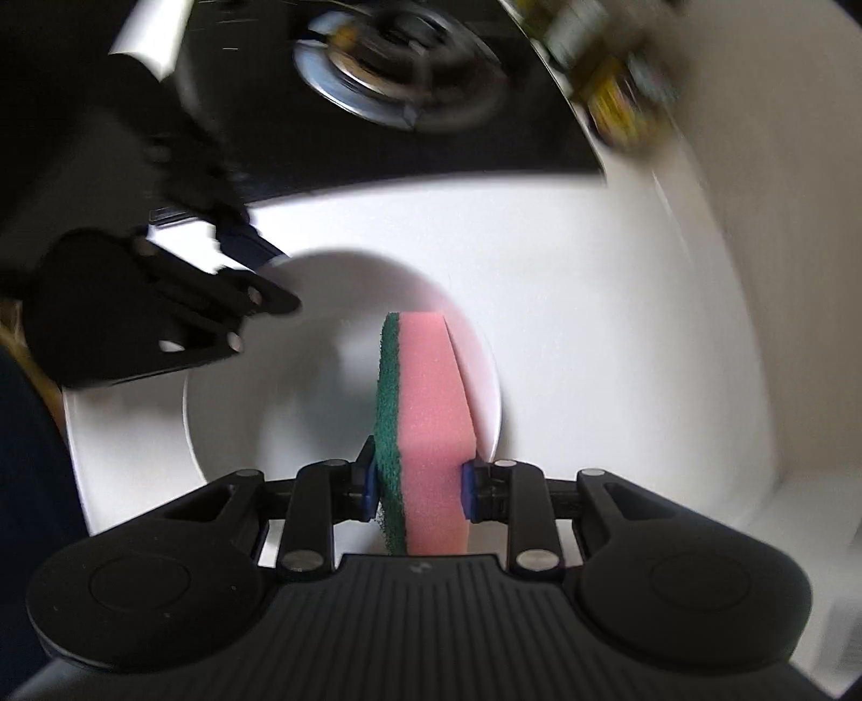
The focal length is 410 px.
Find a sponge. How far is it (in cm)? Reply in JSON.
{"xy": [423, 432], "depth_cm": 11.5}
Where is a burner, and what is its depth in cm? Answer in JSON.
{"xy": [399, 64], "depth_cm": 28.2}
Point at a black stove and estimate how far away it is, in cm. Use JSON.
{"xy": [312, 96], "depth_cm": 29.2}
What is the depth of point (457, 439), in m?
0.114
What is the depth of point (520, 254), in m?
0.311
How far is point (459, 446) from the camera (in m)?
0.114
